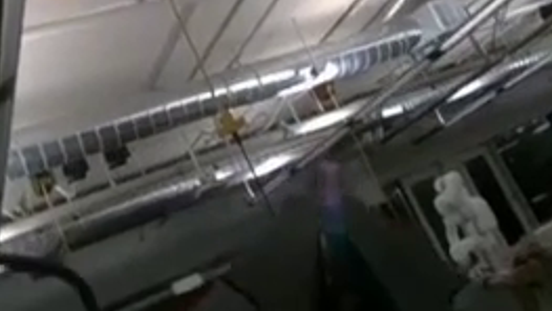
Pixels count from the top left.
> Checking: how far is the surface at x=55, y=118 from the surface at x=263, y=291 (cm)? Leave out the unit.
441
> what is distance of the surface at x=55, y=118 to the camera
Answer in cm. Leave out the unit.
424
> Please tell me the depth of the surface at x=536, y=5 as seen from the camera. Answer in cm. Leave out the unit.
502
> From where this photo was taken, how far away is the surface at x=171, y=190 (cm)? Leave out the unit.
481
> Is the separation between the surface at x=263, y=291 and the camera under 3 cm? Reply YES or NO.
NO
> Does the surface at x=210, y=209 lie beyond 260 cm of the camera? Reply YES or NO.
YES
